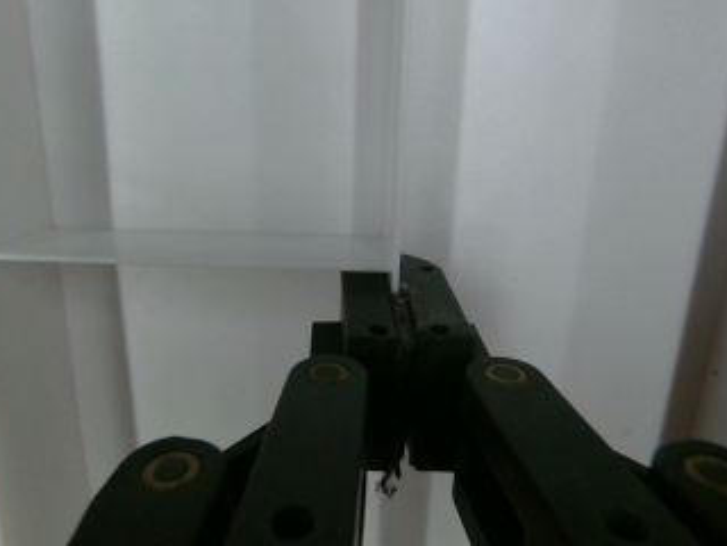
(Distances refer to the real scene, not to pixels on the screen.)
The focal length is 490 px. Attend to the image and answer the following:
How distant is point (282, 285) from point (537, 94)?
3.93 inches

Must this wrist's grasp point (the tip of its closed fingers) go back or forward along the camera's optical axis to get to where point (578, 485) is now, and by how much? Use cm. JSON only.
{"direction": "back", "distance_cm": 6.0}

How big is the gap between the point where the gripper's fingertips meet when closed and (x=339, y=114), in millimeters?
71

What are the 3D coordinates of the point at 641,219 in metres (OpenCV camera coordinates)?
(0.088, -0.017, 0.158)

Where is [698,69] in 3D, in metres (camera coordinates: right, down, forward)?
(0.098, -0.059, 0.147)

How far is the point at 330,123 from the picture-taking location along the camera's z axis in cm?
15.5

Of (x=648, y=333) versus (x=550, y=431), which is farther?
(x=648, y=333)

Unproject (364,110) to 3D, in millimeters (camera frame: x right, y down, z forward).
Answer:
(0, -51, 153)

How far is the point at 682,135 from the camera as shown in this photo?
151mm

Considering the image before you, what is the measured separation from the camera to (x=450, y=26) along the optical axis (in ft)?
0.48

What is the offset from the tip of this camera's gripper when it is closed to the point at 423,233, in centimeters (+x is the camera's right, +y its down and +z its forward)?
(1.4, -2.0, 4.7)

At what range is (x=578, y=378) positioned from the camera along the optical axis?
17.2 centimetres

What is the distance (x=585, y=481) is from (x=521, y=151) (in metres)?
0.12

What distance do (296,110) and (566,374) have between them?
12.6 centimetres

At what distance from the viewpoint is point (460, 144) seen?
154 millimetres

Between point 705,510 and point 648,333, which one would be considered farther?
point 648,333

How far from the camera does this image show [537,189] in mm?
156

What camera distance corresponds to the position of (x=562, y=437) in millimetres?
61

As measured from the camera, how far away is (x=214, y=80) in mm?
152

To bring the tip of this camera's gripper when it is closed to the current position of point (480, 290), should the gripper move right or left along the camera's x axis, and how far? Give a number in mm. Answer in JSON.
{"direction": "right", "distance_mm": 33}

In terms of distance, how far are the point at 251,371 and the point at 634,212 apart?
13.8 centimetres

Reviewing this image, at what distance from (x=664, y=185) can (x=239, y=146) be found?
0.13 meters

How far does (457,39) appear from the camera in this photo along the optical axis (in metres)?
0.15

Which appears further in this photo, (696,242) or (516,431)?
(696,242)

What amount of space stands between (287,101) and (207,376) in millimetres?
99
